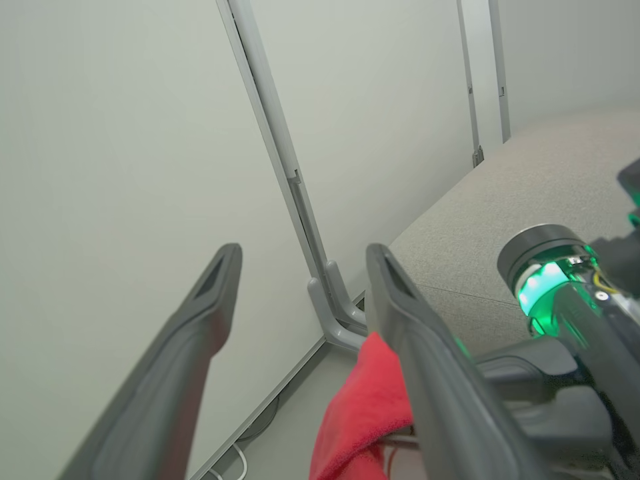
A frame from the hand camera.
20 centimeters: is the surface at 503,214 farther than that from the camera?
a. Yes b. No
a. Yes
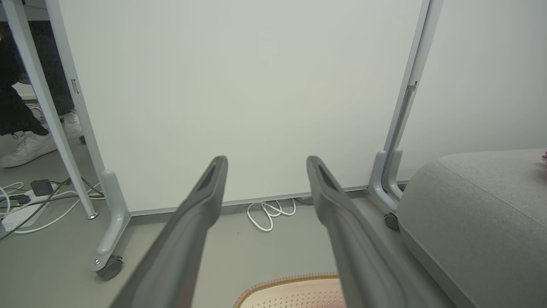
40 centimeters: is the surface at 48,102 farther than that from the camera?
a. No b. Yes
b. Yes
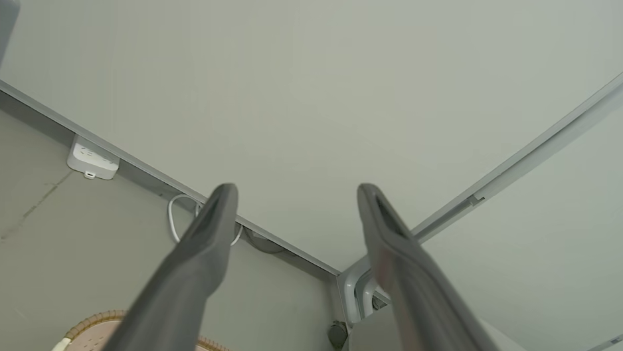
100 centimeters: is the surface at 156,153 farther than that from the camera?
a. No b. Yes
a. No
